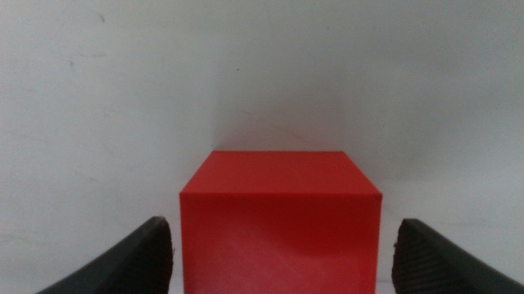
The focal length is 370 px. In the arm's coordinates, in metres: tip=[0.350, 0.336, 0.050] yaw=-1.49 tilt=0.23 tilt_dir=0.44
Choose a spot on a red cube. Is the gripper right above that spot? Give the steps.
Red cube: at (281, 224)
Going straight down, the gripper lands at: (282, 244)
Gap right in the picture ≈ 0.000 m
Gap up in the picture ≈ 0.014 m
Picture right, in the arm's axes = (cos(yaw), sin(yaw)) = (cos(-1.49), sin(-1.49)) = (0.081, -0.997)
Picture up, in the arm's axes = (-sin(yaw), cos(yaw)) = (0.997, 0.081)
Move = gap right × picture right + gap up × picture up = 0.000 × (0.081, -0.997) + 0.014 × (0.997, 0.081) = (0.014, 0.001) m
Goal = tip + move = (0.350, 0.336) + (0.014, 0.001) = (0.364, 0.337) m
Length of the move = √(0.014² + 0.001²) = 0.014 m
Lined up (within 0.02 m)? 0.014 < 0.02, so yes
